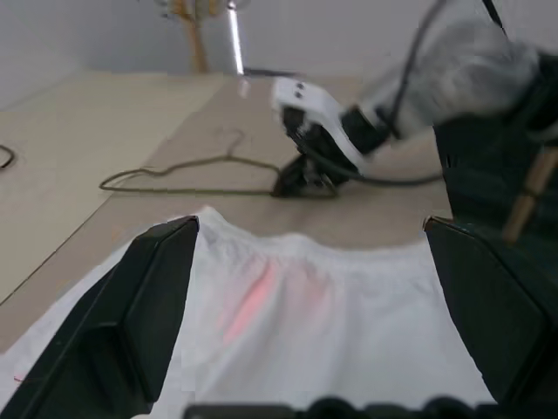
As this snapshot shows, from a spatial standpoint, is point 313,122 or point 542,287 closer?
point 542,287

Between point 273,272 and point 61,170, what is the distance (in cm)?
36.8

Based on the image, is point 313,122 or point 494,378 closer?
point 494,378

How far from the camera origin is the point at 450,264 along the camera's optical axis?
92 millimetres

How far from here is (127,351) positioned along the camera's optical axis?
0.06 meters

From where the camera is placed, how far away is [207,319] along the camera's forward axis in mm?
255

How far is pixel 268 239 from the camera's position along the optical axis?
0.33m

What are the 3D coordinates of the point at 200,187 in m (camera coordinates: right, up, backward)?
(-0.094, 0.029, -0.415)

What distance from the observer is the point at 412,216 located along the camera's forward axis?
0.35 meters

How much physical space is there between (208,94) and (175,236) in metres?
0.64

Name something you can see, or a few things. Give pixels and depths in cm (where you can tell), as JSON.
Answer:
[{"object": "hanger", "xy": [187, 167]}, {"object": "shorts", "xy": [305, 305], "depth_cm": 26.3}]

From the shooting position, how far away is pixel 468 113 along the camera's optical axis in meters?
0.28

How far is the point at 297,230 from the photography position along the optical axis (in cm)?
34.2

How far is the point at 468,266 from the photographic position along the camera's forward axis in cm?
8.3

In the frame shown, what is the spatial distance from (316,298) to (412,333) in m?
0.07

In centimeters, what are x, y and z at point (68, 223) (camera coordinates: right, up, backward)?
(-23.5, -1.4, -38.0)

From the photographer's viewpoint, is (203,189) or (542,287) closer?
(542,287)

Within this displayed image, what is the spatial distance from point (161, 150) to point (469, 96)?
39.5 centimetres
